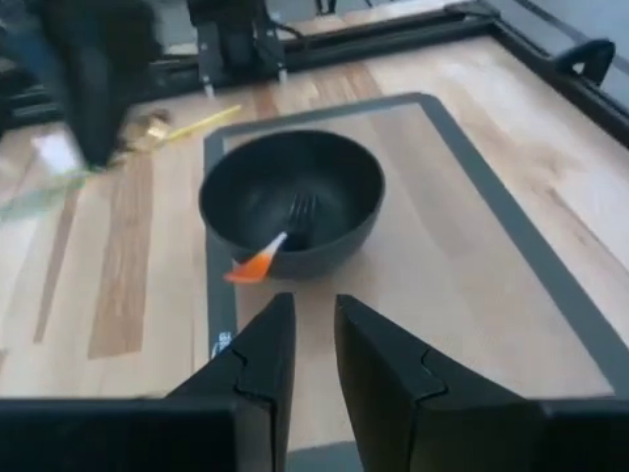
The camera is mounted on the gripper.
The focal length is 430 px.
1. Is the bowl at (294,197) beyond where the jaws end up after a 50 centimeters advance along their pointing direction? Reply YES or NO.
NO
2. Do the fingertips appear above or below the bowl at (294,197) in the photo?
below
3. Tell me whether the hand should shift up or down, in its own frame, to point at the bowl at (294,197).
down
